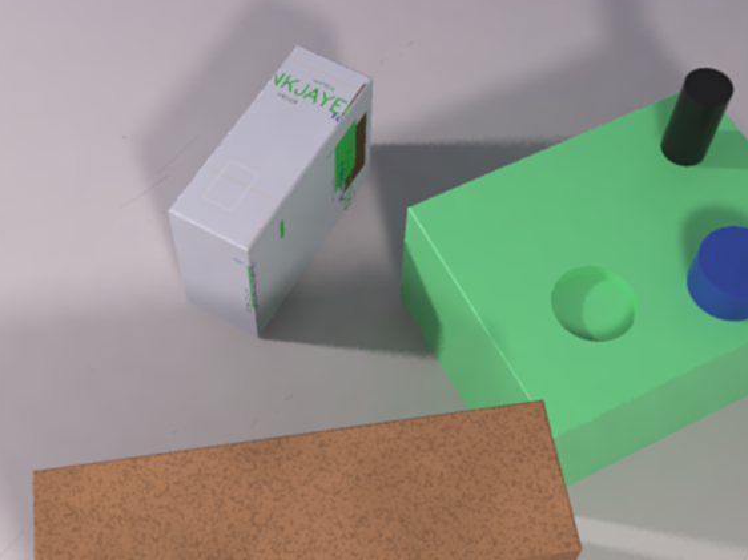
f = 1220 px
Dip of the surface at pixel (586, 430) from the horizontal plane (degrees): 90 degrees
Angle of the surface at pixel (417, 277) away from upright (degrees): 0 degrees
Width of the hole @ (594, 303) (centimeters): 2.9 cm
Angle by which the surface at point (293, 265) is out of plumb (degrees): 0 degrees
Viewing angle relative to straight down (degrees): 30 degrees
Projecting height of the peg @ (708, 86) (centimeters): 3.6 cm
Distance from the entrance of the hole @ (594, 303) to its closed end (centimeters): 0.6 cm
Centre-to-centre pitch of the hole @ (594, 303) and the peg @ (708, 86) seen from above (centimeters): 7.6 cm
